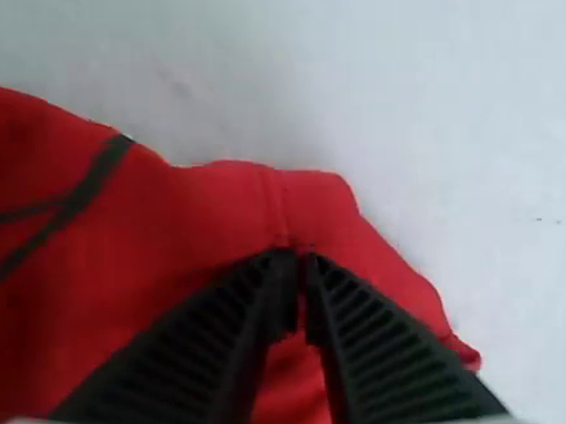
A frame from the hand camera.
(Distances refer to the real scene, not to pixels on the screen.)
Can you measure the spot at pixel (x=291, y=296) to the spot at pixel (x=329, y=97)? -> Approx. 48 millimeters.
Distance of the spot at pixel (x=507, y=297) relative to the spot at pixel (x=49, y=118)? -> Approx. 119 millimeters.
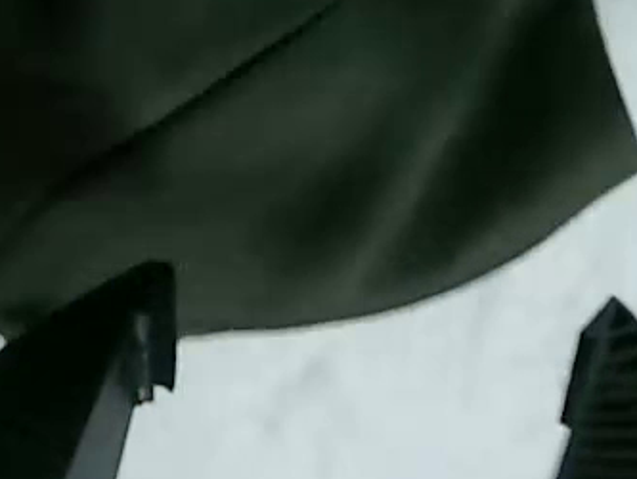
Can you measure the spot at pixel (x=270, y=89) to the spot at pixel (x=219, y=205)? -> Approx. 25 millimeters.
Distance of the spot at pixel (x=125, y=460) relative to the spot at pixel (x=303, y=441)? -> Approx. 40 millimeters.
